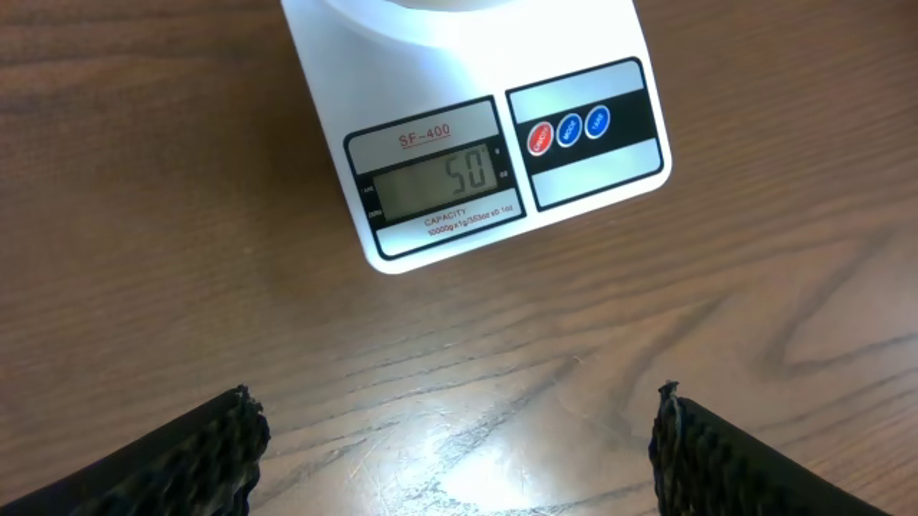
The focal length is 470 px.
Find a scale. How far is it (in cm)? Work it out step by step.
Pixel: (489, 102)
Edge pixels: (327, 141), (643, 40)
Size in pixels = √((643 - 327)² + (141 - 40)²) = 332 px
Real size ≈ 15.0 cm
Depth = focal length · real size / size in pixels = 470 · 15.0 / 332 = 21.2 cm
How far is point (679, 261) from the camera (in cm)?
23.9
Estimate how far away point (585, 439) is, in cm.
22.8
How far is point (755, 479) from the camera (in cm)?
6.7
